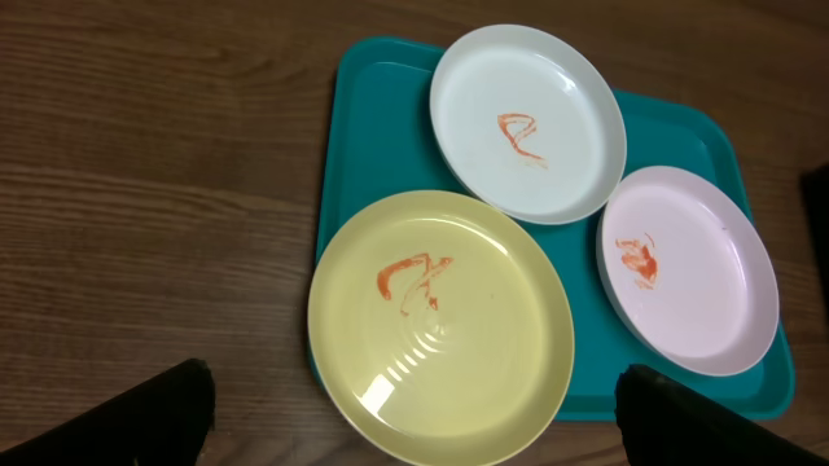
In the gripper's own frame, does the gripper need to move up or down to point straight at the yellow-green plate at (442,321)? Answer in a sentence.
In the gripper's frame, pointing straight at the yellow-green plate at (442,321) requires the gripper to move down.
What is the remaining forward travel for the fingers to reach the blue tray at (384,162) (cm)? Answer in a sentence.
The forward offset of the blue tray at (384,162) from the gripper's fingertips along the approach axis is 25.6 cm.
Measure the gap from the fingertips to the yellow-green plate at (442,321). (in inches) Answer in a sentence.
From the end effector fingertips to the yellow-green plate at (442,321) it is 7.9 in.
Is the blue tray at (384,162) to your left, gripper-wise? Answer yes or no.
yes
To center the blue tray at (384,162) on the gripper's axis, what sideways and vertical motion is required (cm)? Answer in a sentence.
The in-plane displacement from the gripper axis to the blue tray at (384,162) amounts to 2.5 cm left and 2.4 cm down.
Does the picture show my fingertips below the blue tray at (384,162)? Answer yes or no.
Yes.
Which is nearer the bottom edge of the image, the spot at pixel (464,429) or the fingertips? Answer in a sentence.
The spot at pixel (464,429) is closer to the bottom edge than the fingertips.
